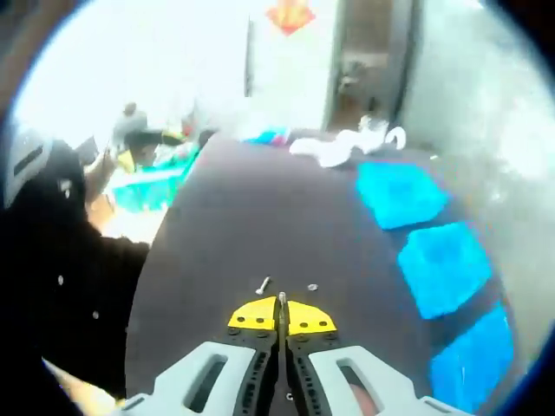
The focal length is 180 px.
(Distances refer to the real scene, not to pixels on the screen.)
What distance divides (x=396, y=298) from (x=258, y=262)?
184mm

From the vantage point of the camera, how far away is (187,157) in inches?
49.64

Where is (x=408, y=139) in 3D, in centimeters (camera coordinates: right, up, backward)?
(47.6, 28.9, -56.1)

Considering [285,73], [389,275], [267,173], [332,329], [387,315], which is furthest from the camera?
[285,73]

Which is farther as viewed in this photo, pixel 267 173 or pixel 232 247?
pixel 267 173

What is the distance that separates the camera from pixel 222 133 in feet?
1.70

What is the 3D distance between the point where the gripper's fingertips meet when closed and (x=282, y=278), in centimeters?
8.3

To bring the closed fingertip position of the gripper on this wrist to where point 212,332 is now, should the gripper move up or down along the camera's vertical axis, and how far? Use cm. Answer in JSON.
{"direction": "down", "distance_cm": 6.9}

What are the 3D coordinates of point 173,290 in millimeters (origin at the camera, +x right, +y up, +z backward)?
(-137, -94, -178)

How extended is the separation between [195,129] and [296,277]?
6.190 ft

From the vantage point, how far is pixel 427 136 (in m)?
0.46

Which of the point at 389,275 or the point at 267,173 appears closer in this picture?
the point at 389,275

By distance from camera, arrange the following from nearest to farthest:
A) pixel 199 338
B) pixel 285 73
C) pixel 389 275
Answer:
pixel 199 338 < pixel 389 275 < pixel 285 73

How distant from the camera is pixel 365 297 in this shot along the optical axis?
19.0cm

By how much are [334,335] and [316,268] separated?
6.08 inches

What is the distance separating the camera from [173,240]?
0.23 meters

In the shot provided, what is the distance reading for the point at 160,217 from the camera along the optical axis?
1.24 metres

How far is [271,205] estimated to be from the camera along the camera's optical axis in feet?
0.96

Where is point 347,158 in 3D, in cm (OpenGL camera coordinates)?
(13.5, 12.4, -38.3)

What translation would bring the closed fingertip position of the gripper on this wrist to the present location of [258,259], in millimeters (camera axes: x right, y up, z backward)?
(-46, -2, -95)

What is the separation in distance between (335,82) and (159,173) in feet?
5.15

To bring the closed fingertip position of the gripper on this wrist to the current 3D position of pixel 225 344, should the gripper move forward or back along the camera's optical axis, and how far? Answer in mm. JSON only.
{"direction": "back", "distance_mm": 72}

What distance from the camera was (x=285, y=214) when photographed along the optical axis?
280 mm

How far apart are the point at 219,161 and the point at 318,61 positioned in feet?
4.59

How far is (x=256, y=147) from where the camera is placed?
439 millimetres

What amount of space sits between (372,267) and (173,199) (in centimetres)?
34.3

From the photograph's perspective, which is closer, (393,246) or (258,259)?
(258,259)
